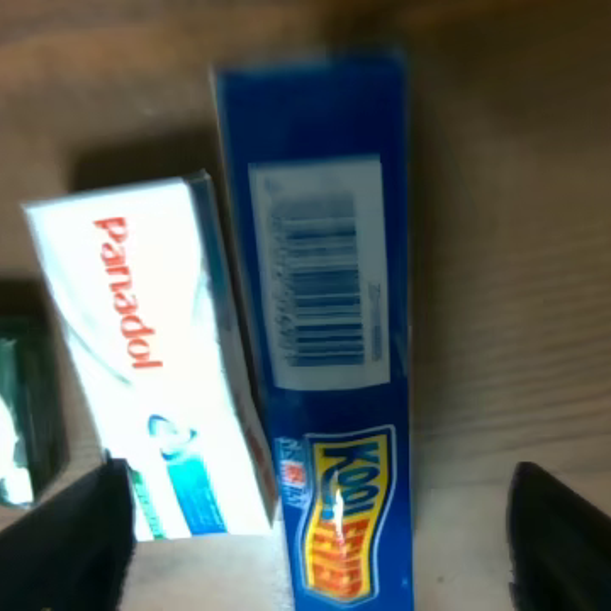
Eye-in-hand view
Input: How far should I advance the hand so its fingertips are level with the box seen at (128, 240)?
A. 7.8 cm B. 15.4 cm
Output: A
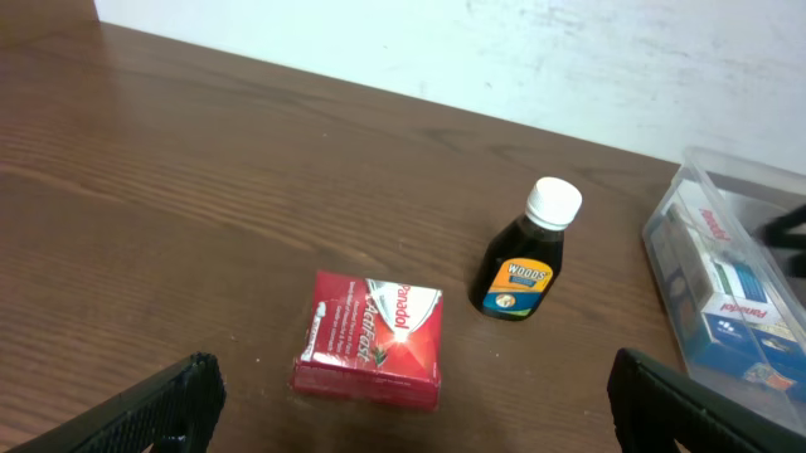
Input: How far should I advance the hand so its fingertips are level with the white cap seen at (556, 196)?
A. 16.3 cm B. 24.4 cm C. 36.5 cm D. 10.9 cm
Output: A
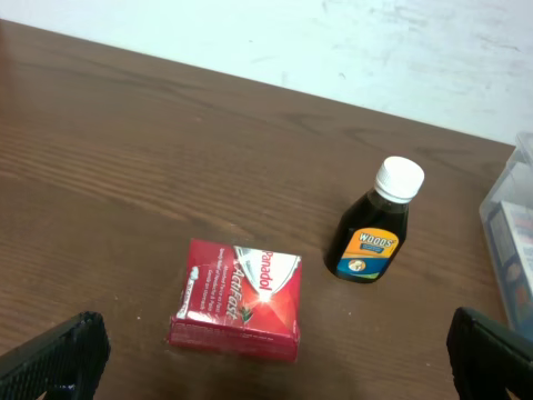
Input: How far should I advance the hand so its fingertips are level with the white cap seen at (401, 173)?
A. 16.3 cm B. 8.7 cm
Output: A
